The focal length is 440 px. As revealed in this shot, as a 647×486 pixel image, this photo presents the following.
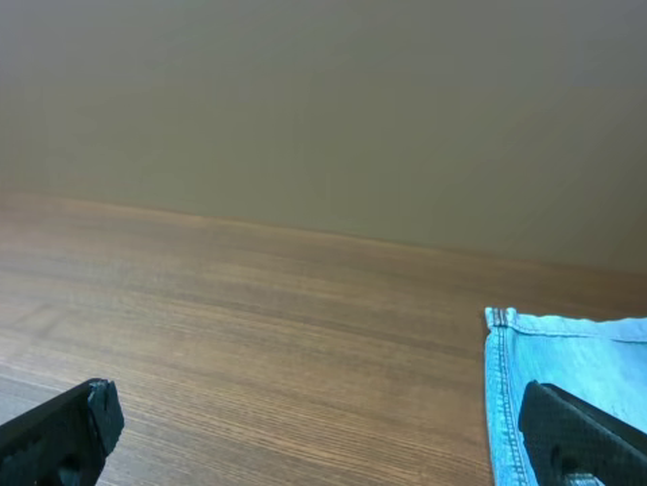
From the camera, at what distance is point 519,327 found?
16.99 inches

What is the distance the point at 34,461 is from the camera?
0.068 metres

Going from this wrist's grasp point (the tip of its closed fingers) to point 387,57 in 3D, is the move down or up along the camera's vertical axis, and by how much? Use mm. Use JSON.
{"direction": "up", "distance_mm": 257}

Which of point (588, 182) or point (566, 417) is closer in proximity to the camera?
point (566, 417)

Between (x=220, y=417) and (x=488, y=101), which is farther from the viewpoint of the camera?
(x=488, y=101)

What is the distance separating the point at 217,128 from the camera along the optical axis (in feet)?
2.044

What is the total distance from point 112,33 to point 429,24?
1.410 feet

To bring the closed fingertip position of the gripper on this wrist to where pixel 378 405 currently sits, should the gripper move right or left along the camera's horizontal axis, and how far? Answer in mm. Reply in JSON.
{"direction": "right", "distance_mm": 44}

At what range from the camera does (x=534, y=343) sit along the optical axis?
1.357 feet

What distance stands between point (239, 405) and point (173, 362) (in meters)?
0.082

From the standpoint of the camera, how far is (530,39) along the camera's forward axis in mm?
474

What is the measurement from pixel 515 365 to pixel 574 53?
33.8cm

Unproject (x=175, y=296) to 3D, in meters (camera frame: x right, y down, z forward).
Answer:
(-0.163, 0.059, 0.481)

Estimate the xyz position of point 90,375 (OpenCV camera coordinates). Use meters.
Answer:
(-0.197, 0.112, 0.367)

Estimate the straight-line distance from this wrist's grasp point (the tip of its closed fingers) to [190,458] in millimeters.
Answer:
250

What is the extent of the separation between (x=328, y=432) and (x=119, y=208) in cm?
55.2

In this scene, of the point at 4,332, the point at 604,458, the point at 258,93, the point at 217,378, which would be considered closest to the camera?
the point at 604,458

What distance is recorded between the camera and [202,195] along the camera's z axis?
2.221ft

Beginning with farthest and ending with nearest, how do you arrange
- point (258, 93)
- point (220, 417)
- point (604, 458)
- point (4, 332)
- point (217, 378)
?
point (258, 93) > point (4, 332) > point (217, 378) > point (220, 417) > point (604, 458)

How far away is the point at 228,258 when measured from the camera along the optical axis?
1.865 feet

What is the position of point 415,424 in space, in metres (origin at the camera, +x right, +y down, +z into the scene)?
(0.070, 0.137, 0.331)

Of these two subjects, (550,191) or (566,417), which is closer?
(566,417)

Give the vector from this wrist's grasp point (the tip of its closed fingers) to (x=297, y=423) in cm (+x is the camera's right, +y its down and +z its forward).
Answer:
(-1.9, 10.1, 23.4)

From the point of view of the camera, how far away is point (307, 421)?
0.330 m

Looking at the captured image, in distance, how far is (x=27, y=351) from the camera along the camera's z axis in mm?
391

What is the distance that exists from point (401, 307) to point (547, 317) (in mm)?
149

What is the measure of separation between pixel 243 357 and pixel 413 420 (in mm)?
157
